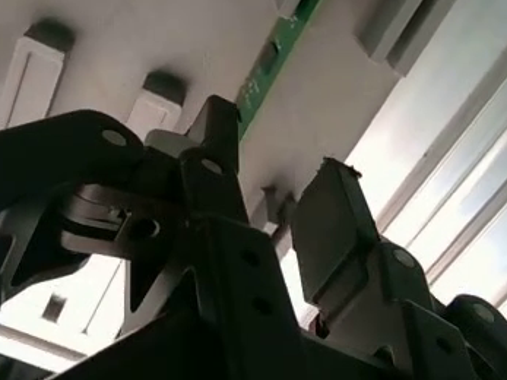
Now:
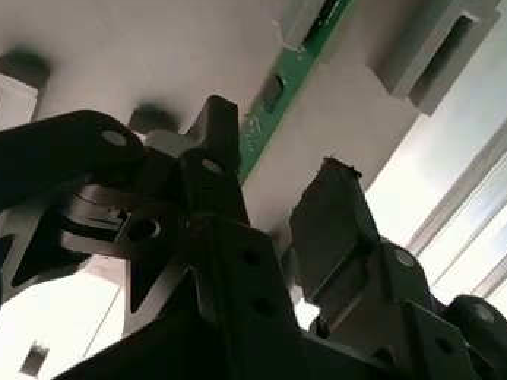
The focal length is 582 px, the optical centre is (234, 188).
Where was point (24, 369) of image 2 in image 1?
[45, 315]
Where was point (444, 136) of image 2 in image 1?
[423, 94]
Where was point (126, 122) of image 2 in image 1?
[140, 85]
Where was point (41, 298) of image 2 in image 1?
hidden
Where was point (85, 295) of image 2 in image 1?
hidden
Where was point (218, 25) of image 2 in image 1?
out of view
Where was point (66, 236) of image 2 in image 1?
on the gripper
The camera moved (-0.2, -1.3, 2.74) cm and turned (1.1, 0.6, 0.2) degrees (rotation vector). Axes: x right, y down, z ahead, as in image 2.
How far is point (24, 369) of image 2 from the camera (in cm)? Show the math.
In image 1: (45, 315)
Lens distortion: small
With the camera's turn undone = (45, 315) rotated by (-1.1, -0.6, -0.2) degrees = (38, 328)
Shift in y = 328 - 369 = -41 px
Pixels from centre = 328 - 188 = 140 px
Depth = (focal length · move down - pixels from centre · move ahead) / shift = (582 · (-1.3) - 140 · 2.74) / (-41) = (-756.6 - 383.6) / (-41) = -1140.2 / (-41) = 27.8 cm
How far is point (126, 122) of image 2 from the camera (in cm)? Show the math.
In image 1: (140, 85)
Lens distortion: small
With the camera's turn undone = (140, 85) rotated by (-1.1, -0.6, -0.2) degrees = (134, 97)
Shift in y = 97 - 122 = -25 px
Pixels from centre = 97 - 188 = -91 px
Depth = (focal length · move down - pixels from centre · move ahead) / shift = (582 · (-1.3) - (-91) · 2.74) / (-25) = (-756.6 - (-249.34)) / (-25) = -507.26 / (-25) = 20.3 cm
